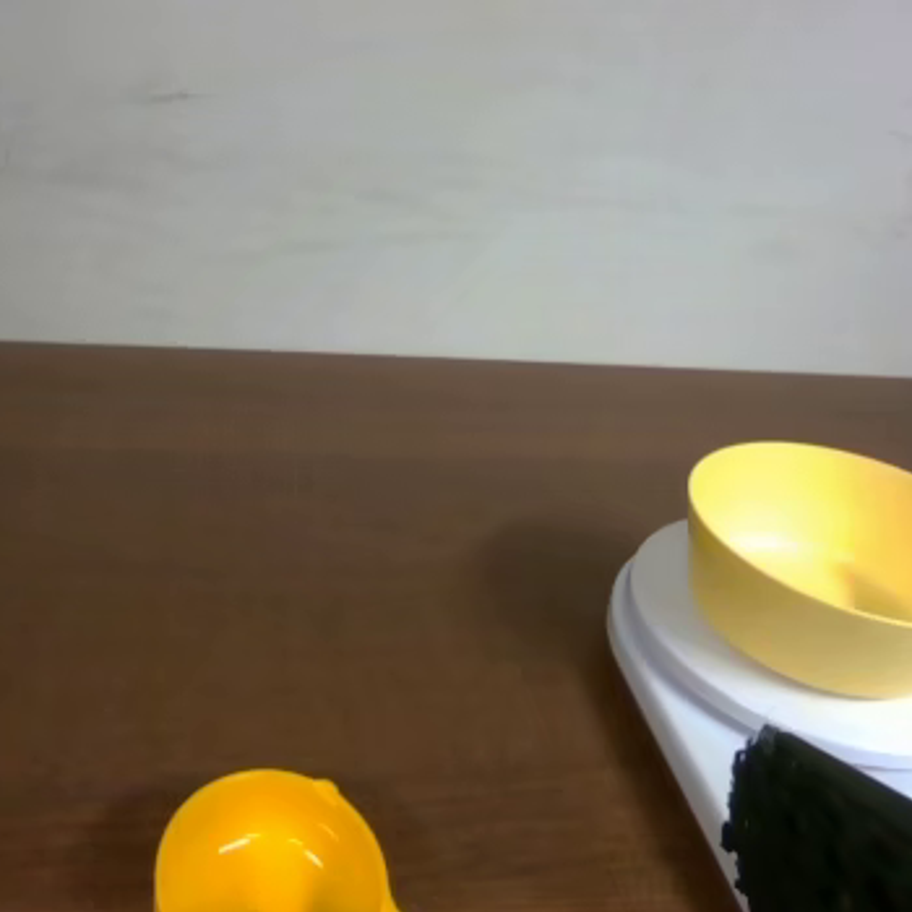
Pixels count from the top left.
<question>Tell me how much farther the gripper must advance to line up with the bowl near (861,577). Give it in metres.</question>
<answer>Around 0.229 m.</answer>
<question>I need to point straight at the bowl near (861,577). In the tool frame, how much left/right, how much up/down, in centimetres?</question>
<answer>Right by 21.4 cm and down by 12.5 cm.</answer>
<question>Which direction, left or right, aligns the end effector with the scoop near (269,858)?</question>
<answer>Left.</answer>
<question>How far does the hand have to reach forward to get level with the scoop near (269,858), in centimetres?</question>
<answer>Around 10.4 cm.</answer>
